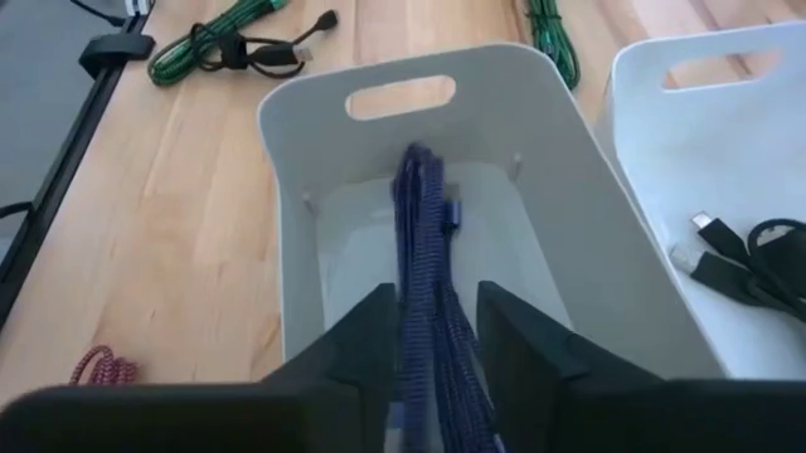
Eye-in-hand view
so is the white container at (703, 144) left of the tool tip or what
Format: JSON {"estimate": false}
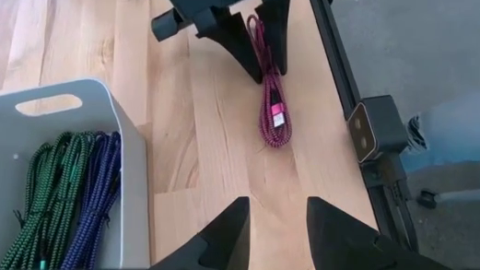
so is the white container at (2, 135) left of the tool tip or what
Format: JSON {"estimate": true}
